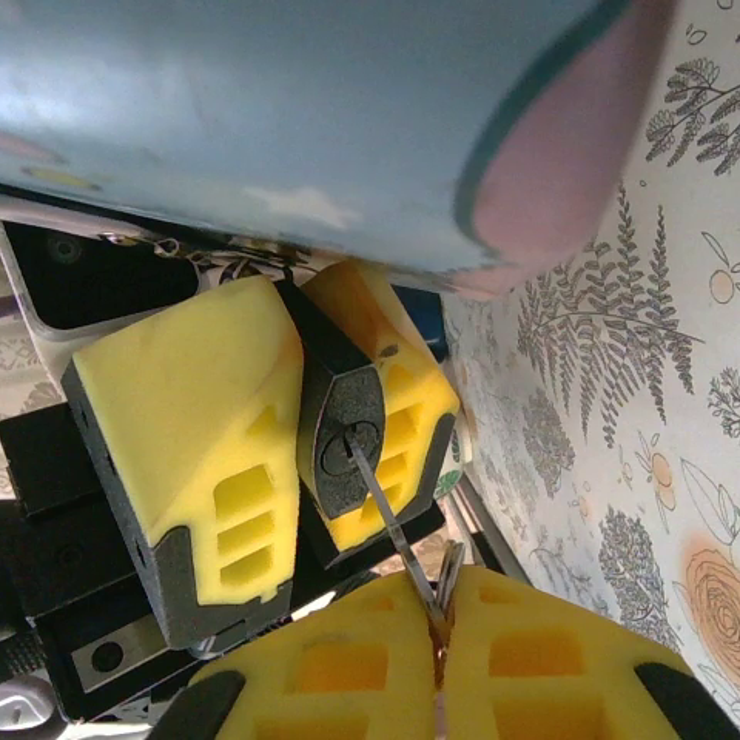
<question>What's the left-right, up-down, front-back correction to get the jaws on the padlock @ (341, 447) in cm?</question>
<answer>1.5 centimetres to the left, 1.9 centimetres up and 1.4 centimetres forward</answer>
